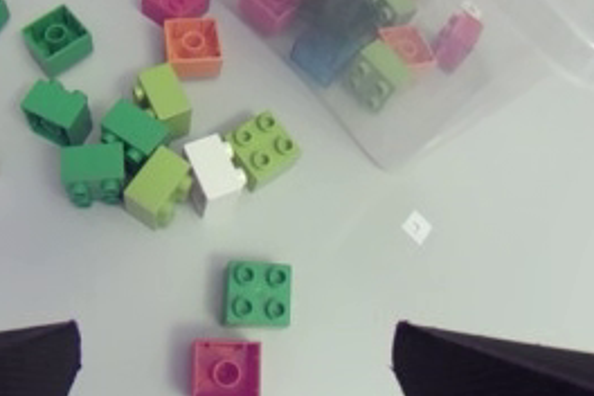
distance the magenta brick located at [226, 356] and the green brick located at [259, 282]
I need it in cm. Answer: 4.0 centimeters
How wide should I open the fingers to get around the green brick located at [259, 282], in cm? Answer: 3.1 centimeters
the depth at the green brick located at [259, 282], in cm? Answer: 25.0 centimeters
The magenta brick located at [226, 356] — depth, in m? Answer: 0.243 meters
